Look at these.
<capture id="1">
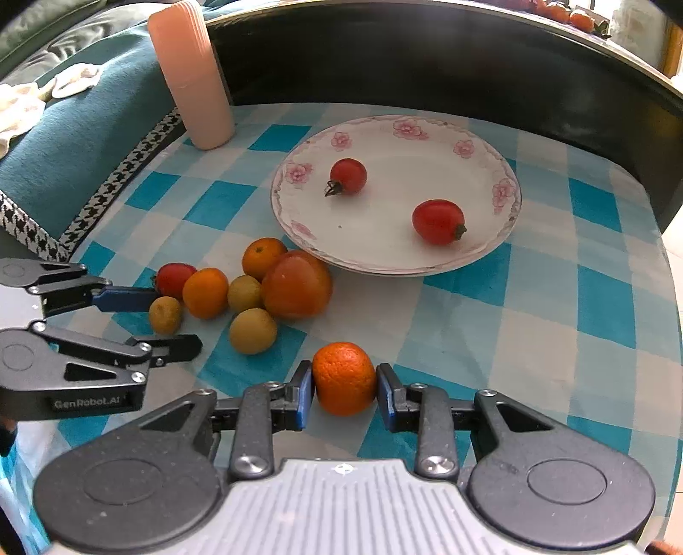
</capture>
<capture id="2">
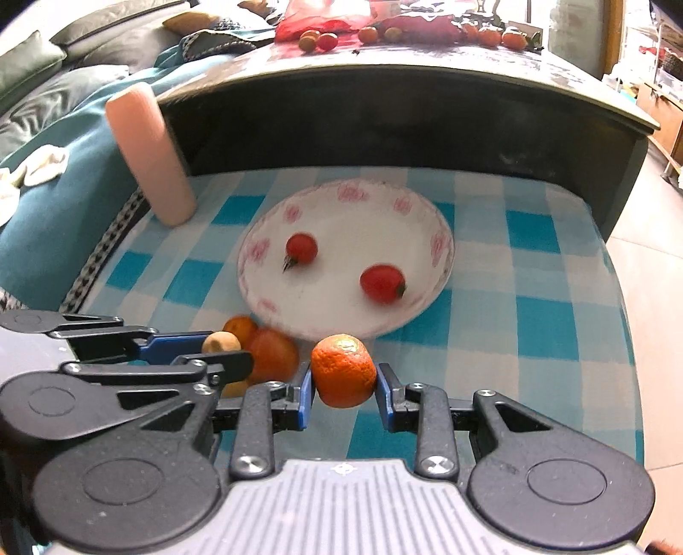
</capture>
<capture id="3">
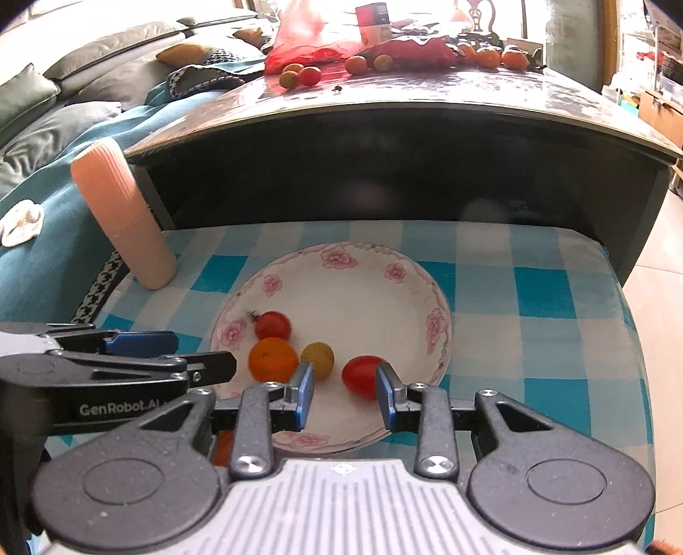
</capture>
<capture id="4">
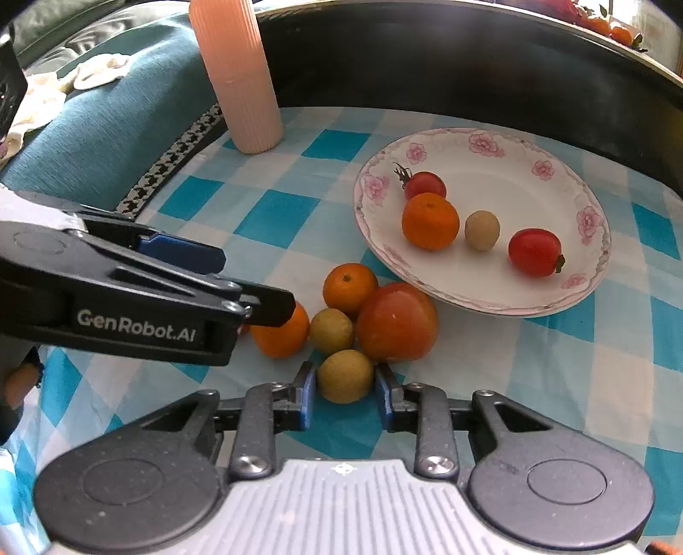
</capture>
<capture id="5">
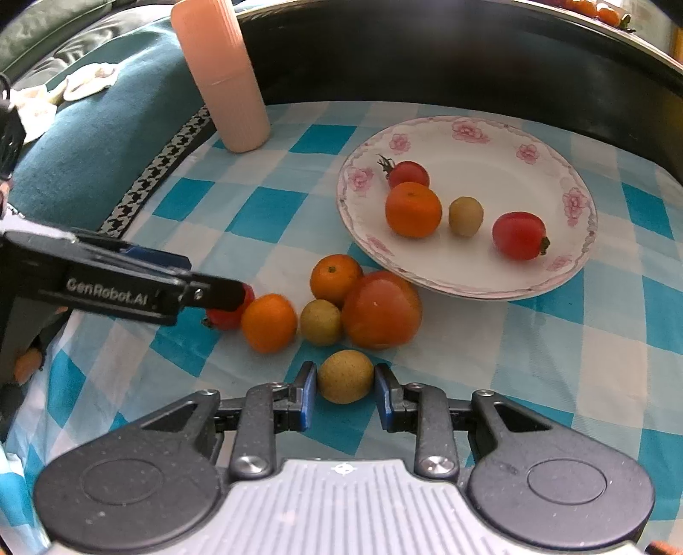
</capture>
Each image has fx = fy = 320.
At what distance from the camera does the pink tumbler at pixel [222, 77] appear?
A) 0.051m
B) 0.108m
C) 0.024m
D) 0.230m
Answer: D
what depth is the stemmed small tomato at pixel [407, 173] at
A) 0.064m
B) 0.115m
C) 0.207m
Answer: C
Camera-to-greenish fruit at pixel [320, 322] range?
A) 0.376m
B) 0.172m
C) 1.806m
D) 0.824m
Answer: B
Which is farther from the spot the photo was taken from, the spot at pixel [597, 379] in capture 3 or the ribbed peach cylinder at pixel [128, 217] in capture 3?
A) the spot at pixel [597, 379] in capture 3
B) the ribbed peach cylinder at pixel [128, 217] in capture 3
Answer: B
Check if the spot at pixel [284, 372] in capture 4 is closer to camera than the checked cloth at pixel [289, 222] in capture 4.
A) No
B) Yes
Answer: B
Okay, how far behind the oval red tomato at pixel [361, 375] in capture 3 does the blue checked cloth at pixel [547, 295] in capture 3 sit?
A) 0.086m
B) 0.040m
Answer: B
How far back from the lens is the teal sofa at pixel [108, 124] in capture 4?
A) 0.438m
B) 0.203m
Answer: B
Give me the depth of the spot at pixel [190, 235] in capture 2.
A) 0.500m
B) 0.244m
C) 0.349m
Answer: C
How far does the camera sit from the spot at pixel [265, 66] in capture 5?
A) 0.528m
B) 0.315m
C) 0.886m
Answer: B
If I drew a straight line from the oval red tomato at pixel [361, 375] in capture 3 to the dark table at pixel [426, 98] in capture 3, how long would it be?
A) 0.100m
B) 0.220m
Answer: B
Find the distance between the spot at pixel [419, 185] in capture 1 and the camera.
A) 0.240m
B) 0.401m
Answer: A
